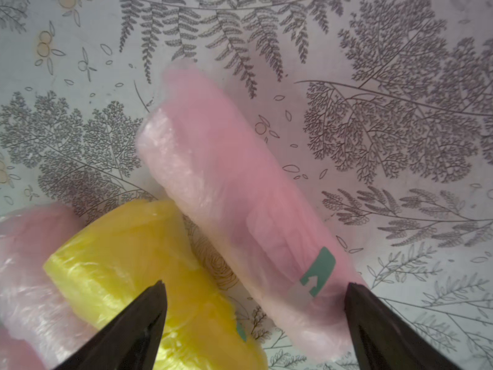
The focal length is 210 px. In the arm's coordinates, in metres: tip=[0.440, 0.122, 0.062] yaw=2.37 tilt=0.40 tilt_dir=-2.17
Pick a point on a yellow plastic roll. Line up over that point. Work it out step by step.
Yellow plastic roll: pixel (140, 256)
Where the gripper would land: (259, 253)
Error right in the picture ~ -0.064 m
Error up in the picture ~ 0.010 m
Picture right, in the arm's axes = (cos(yaw), sin(yaw)) = (cos(2.37), sin(2.37)) = (-0.717, 0.697)
Picture up, in the arm's axes = (-sin(yaw), cos(yaw)) = (-0.697, -0.717)
Move = error right * picture right + error up * picture up = -0.064 * (-0.717, 0.697) + 0.010 * (-0.697, -0.717) = (0.039, -0.052) m
Target = tip + move = (0.440, 0.122) + (0.039, -0.052) = (0.479, 0.070) m
Distance to move = sqrt(0.039**2 + (-0.052)**2) = 0.065 m
Lined up before the move (within 0.02 m)? 0.065 >= 0.02, so no
